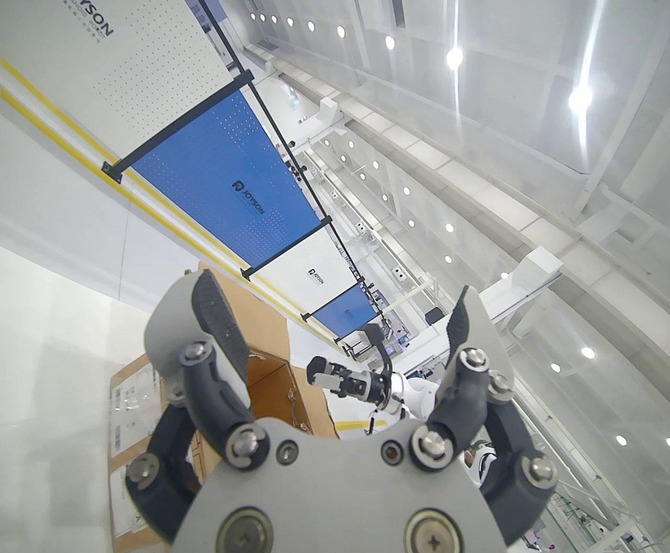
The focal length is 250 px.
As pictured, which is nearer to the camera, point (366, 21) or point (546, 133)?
point (546, 133)

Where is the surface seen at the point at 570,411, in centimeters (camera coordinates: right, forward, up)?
(545.3, 550.4, -320.1)

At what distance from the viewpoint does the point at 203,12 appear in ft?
4.31

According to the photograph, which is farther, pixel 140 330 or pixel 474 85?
pixel 474 85

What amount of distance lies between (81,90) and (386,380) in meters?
2.25

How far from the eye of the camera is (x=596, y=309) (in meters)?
3.90

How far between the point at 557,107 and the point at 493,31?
1353 millimetres

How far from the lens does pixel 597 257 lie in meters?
3.48

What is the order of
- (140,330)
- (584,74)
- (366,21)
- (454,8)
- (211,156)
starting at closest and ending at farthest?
1. (140,330)
2. (211,156)
3. (584,74)
4. (454,8)
5. (366,21)

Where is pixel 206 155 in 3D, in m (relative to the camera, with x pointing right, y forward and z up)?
(-1.027, 1.869, 0.929)

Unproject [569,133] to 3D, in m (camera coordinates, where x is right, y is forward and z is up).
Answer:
(3.098, 3.126, 1.948)

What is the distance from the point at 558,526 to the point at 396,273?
24.733 ft

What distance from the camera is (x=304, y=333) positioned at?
12.074 ft

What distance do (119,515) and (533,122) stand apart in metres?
5.15

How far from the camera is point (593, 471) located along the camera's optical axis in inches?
196.73

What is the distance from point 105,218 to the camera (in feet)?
4.58

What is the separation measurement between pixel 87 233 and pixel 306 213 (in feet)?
5.78

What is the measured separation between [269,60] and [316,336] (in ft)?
28.09

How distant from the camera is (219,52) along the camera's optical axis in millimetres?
1485

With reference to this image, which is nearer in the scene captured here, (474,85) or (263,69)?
(474,85)

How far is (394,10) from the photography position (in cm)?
417.3

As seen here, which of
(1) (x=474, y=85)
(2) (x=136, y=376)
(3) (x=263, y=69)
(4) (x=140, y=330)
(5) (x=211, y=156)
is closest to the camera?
(2) (x=136, y=376)

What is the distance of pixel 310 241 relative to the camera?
292.0 centimetres
